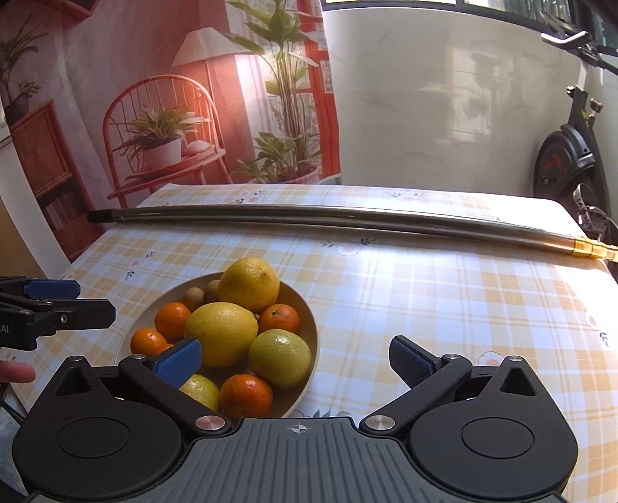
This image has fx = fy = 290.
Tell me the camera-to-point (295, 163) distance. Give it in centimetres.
113.2 cm
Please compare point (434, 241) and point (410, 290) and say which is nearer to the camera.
point (410, 290)
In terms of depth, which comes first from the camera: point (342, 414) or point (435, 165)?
point (342, 414)
